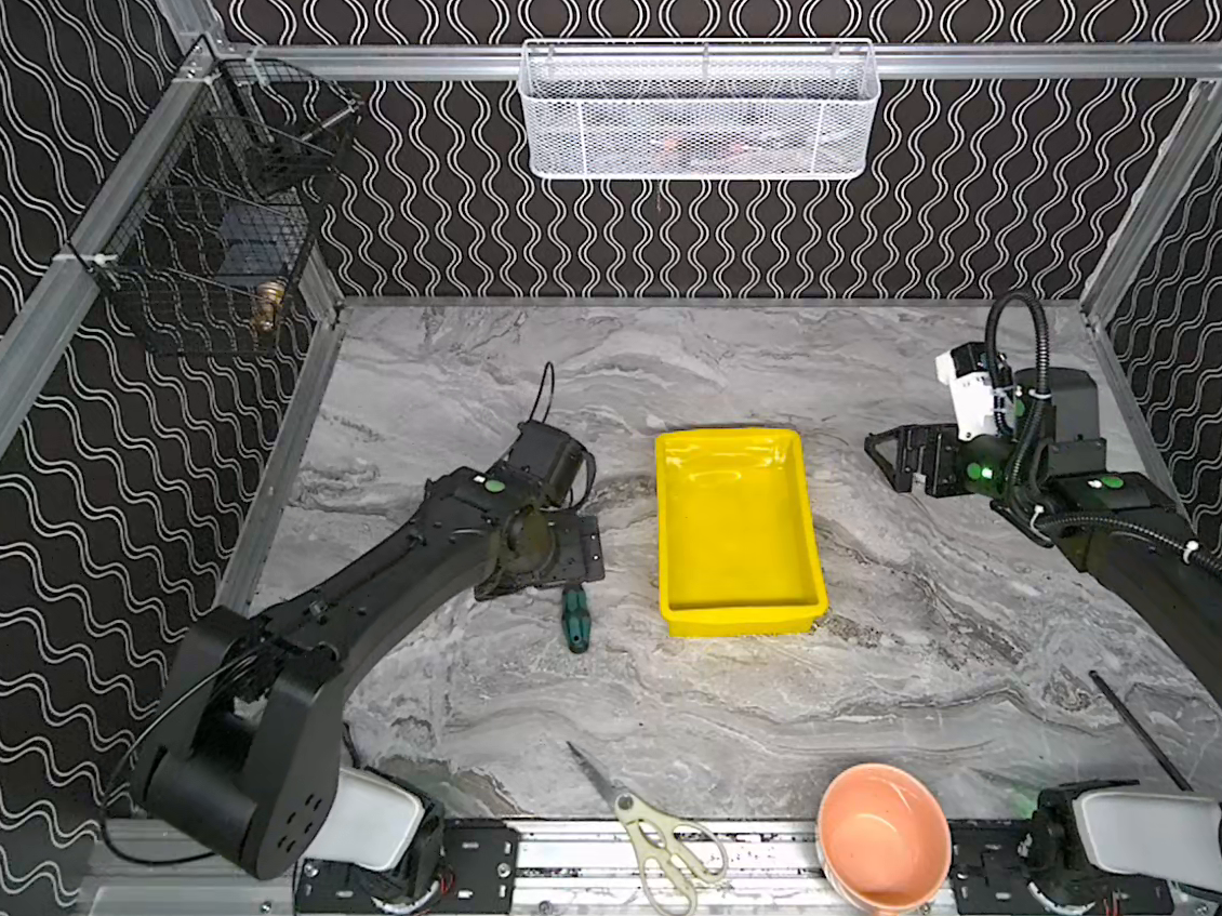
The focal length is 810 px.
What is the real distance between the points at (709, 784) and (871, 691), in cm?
19.9
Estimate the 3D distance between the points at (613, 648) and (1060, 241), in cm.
85.9
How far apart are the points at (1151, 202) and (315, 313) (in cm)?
121.6
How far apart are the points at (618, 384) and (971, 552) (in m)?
0.507
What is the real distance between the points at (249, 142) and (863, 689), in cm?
96.2
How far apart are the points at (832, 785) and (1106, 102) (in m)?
0.868
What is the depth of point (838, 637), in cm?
90.4
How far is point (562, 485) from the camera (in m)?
0.732
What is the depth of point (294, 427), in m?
1.132
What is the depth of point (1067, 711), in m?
0.855
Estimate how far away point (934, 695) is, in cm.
86.6
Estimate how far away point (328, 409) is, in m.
1.114
